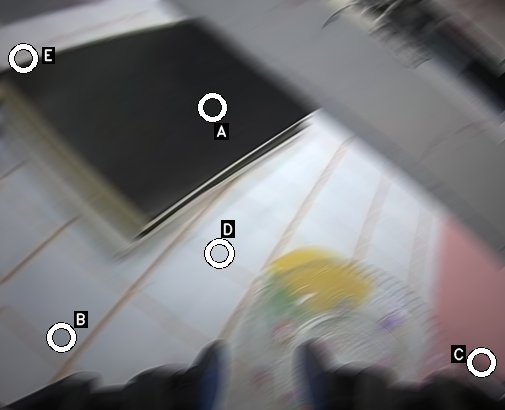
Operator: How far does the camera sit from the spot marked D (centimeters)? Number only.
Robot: 22.7
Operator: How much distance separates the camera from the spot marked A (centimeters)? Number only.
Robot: 27.6
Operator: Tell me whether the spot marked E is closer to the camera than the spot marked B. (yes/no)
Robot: No.
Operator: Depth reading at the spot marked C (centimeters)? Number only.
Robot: 26.4
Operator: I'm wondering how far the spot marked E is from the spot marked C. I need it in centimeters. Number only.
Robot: 42.2
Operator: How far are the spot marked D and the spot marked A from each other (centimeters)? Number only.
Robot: 10.6
